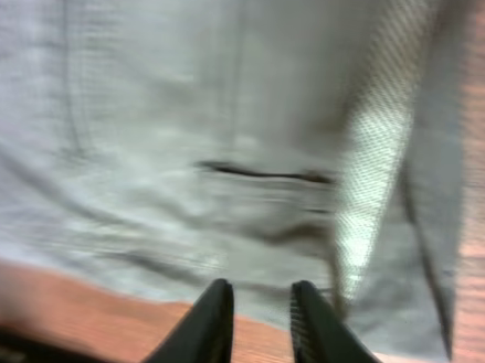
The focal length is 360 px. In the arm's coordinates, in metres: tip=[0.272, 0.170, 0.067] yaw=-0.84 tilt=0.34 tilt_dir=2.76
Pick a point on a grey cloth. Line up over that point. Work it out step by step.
Grey cloth: pixel (165, 111)
Going straight down, the gripper lands at: (316, 155)
Offset right in the image: about -0.074 m
Offset up in the image: about 0.010 m
Image right, in the arm's axes = (cos(yaw), sin(yaw)) = (cos(-0.84), sin(-0.84)) = (0.667, -0.745)
Image up, in the arm's axes = (-sin(yaw), cos(yaw)) = (0.745, 0.667)
Move = offset right * image right + offset up * image up = -0.074 * (0.667, -0.745) + 0.010 * (0.745, 0.667) = (-0.042, 0.062) m
Target = tip + move = (0.272, 0.170) + (-0.042, 0.062) = (0.230, 0.232) m
Length of the move = sqrt((-0.042)^2 + 0.062^2) = 0.075 m
Lined up to begin with (within 0.02 m)? 0.075 >= 0.02, so no
